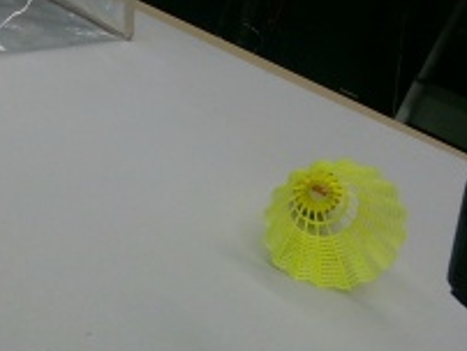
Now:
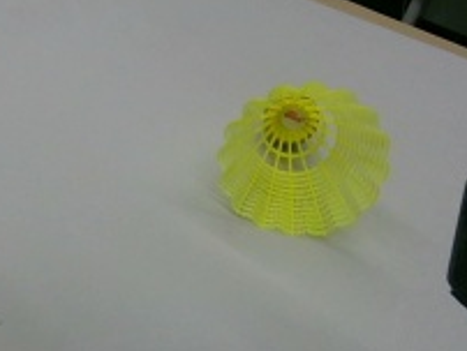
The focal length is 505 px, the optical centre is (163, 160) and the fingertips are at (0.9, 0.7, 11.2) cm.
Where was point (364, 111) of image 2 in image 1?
[384, 187]
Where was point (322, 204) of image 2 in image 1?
[346, 263]
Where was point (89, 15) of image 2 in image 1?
[137, 93]
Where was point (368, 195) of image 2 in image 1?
[387, 257]
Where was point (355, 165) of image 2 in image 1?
[374, 232]
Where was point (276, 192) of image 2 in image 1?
[306, 252]
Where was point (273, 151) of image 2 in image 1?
[303, 218]
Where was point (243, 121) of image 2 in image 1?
[285, 188]
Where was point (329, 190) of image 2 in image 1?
[352, 252]
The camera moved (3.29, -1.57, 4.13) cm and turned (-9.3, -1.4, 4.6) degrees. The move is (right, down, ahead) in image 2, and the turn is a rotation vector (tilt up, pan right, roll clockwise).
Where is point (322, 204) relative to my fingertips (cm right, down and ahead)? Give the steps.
Match in image 1: (346, 263)
Lens distortion: small
Without the rotation = (346, 263) rotated by (9.3, 1.4, -4.6) degrees = (361, 165)
Disparity in x = 361 − 322 = 39 px
Pixels from centre = 361 − 163 = 198 px
Depth = (focal length × move right − pixels from centre × move ahead) ÷ disparity = (505 × 3.29 − 198 × 4.13) ÷ 39 = (1661.45 − 817.74) ÷ 39 = 843.71 ÷ 39 = 21.6 cm
Right of the camera = (x − centre x) × depth ÷ focal length = (322 − 163) × 21.6 ÷ 505 = 6.8 cm
Down from the camera = (y − centre y) × depth ÷ focal length = (204 − 160) × 21.6 ÷ 505 = 1.9 cm
From the fingertips = (right, down, depth) − fingertips = (6.8, 1.9, 21.6) − (0.9, 0.7, 11.2) = (5.9, 1.2, 10.4) cm
Would the fingertips close on that exact spot? no
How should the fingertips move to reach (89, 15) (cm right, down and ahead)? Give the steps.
Match in image 1: (137, 93)
Lens distortion: small
Without the rotation = (137, 93) rotated by (9.3, 1.4, -4.6) degrees = (140, 9)
Disparity in x = 140 − 89 = 51 px
Pixels from centre = 140 − 163 = -23 px
Depth = (focal length × move right − pixels from centre × move ahead) ÷ disparity = (505 × 3.29 − (-23) × 4.13) ÷ 51 = (1661.45 − (-94.99)) ÷ 51 = 1756.44 ÷ 51 = 34.4 cm
Right of the camera = (x − centre x) × depth ÷ focal length = (89 − 163) × 34.4 ÷ 505 = -5.0 cm
Down from the camera = (y − centre y) × depth ÷ focal length = (15 − 160) × 34.4 ÷ 505 = -9.9 cm
From the fingertips = (right, down, depth) − fingertips = (-5.0, -9.9, 34.4) − (0.9, 0.7, 11.2) = (-5.9, -10.6, 23.2) cm
Would the fingertips close on that exact spot? no
